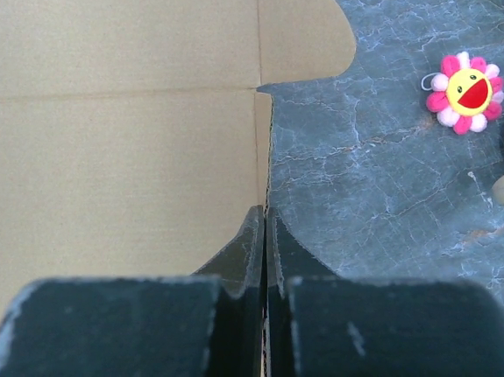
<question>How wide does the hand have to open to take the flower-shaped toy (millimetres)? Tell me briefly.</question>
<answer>It's about 67mm across.</answer>
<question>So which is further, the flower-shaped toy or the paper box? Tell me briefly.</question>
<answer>The farther one is the flower-shaped toy.</answer>
